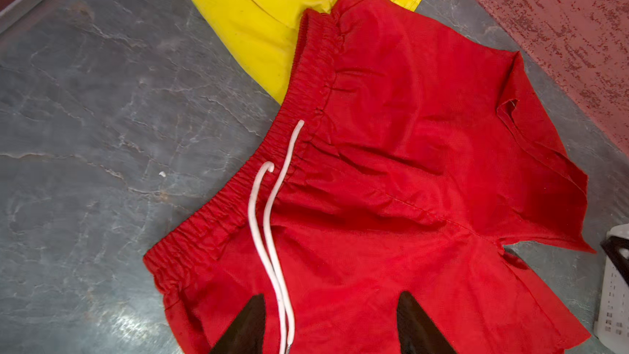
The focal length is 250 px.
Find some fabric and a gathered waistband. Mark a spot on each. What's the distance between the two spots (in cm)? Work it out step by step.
Fabric: pixel (432, 172), depth ≈ 30.8 cm
Gathered waistband: pixel (193, 245), depth ≈ 22.1 cm
Gap across the image ≈ 25.7 cm
Depth gap = 30.8 − 22.1 = 8.7 cm
Distance = √(gap across the image² + depth gap²) = √(25.7² + 8.7²) = 27.1 cm
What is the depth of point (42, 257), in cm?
19.7
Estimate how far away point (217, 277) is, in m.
0.226
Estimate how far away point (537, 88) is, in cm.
45.5
